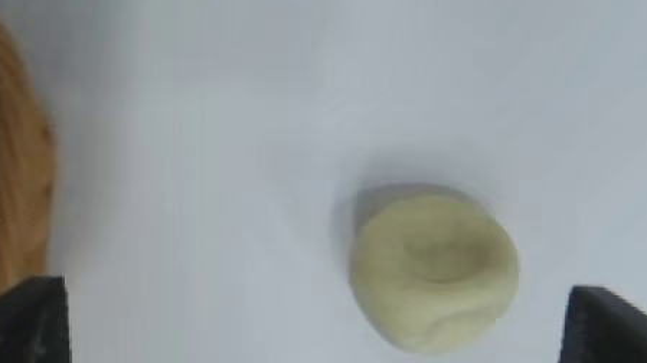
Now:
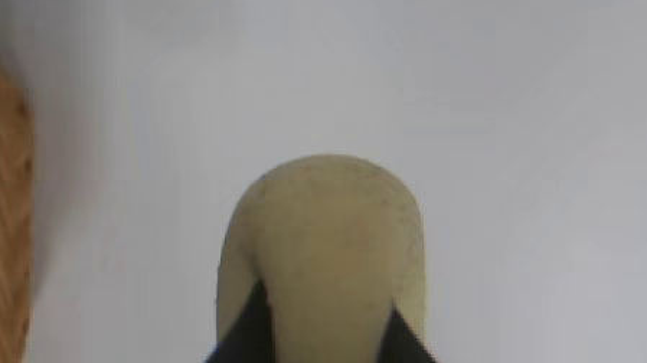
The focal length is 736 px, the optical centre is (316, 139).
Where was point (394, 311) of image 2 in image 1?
on the gripper
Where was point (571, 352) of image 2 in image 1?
out of view
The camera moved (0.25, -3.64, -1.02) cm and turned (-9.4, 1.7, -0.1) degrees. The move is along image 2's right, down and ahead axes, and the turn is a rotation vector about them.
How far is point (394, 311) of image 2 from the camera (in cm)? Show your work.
Match in image 1: it moves with the camera, so can't triangulate
Estimated depth ≈ 10.6 cm
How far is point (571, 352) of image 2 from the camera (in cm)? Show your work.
Match in image 1: out of view, so can't triangulate
Estimated depth ≈ 30.1 cm
